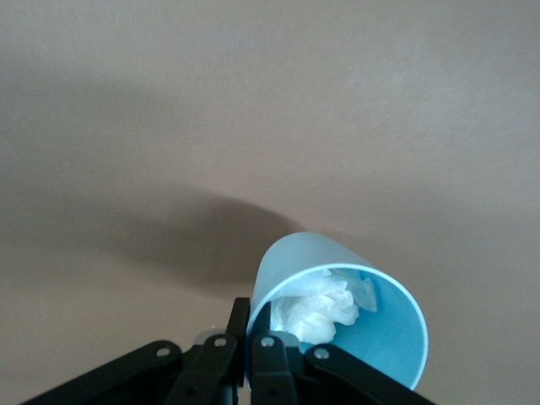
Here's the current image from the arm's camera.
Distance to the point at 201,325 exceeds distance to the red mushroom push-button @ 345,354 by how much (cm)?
can't see any red mushroom push-button
Depth of the point at 34,169 from the viewer (cm)?
20.9
Please tell me the depth of the crumpled white wad @ 325,305 as seen from the camera. (in cm)
18.7
